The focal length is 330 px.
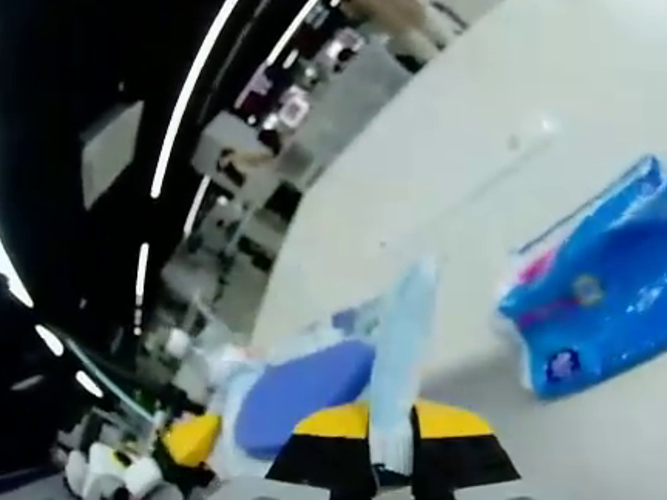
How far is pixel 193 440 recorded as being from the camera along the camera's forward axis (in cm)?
18.5

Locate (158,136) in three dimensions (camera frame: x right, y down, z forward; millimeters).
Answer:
(-2447, -1519, 3839)

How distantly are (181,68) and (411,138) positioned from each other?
413.9cm

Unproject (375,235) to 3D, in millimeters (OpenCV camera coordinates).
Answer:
(56, -20, 435)

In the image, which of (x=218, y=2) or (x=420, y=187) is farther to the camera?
(x=218, y=2)

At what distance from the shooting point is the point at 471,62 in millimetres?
472

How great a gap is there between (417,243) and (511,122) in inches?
6.52

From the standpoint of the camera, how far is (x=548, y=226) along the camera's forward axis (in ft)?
0.627

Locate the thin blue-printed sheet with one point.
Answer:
(399, 341)

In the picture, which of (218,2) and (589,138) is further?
(218,2)

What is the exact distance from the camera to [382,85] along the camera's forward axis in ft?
2.924

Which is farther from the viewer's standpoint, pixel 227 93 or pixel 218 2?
pixel 227 93

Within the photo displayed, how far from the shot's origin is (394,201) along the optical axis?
1.449 feet

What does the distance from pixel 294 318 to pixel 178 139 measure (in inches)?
183.79

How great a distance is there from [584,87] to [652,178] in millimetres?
151

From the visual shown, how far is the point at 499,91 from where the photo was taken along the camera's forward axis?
0.340 meters

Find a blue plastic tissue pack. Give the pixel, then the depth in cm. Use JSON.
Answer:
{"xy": [621, 277], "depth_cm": 11.6}

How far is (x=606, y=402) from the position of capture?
103mm

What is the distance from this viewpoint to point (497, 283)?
21.0cm
